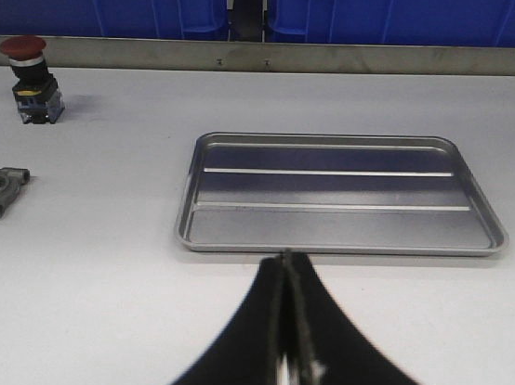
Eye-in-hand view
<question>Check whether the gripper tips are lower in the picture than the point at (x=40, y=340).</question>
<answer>no</answer>
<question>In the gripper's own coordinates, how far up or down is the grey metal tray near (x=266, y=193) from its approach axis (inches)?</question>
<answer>down: 3.2</answer>
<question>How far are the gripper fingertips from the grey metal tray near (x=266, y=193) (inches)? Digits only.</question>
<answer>10.0</answer>
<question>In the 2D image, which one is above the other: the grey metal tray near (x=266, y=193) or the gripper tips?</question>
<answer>the grey metal tray near (x=266, y=193)</answer>
